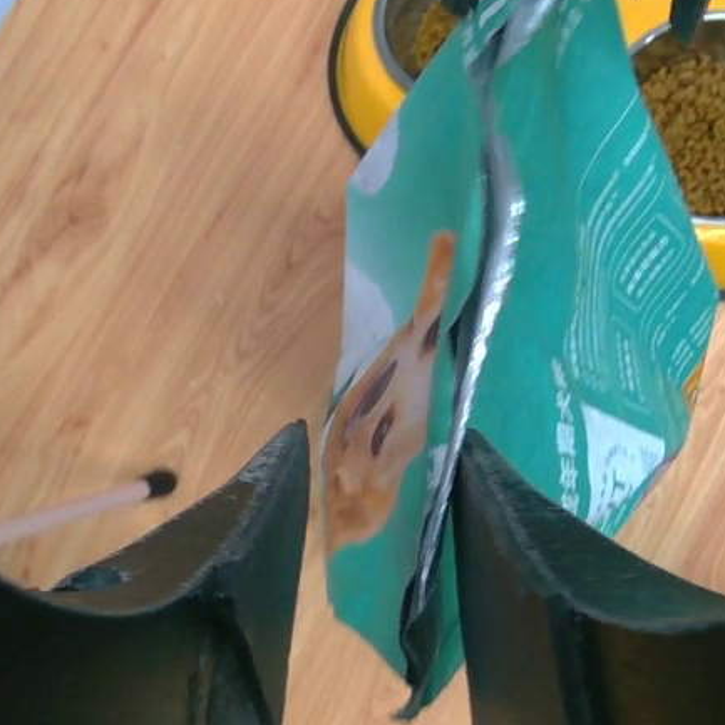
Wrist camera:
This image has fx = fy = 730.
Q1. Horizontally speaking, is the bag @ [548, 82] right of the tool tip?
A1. yes

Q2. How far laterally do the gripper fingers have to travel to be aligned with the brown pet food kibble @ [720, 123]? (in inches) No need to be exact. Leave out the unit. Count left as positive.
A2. -8

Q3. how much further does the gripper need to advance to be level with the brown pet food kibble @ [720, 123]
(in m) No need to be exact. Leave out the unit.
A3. 0.33

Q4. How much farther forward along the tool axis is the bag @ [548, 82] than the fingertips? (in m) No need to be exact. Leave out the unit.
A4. 0.09

